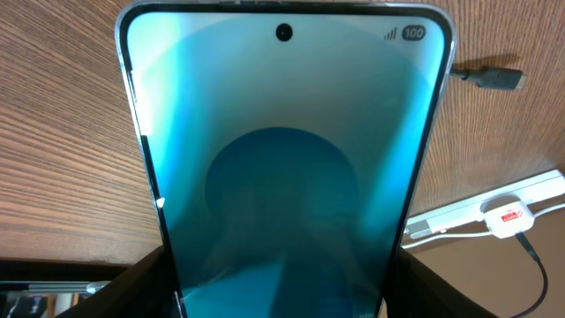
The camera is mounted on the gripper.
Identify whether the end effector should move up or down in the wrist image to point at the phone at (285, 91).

Up.

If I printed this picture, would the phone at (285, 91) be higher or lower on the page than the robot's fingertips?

Higher.

